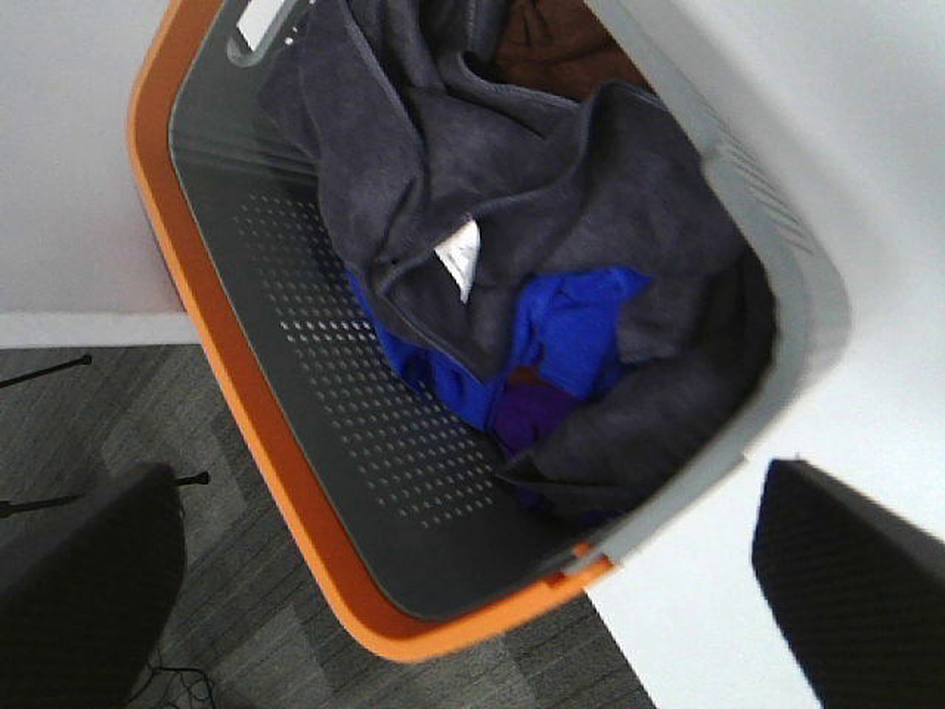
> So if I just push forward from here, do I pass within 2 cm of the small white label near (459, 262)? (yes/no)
no
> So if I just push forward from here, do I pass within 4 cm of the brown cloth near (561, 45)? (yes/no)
no
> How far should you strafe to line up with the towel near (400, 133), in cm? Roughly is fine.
4 cm to the left
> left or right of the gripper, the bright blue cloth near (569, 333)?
right
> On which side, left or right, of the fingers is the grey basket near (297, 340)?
left
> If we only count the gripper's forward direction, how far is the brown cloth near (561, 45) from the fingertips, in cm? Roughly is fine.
roughly 38 cm
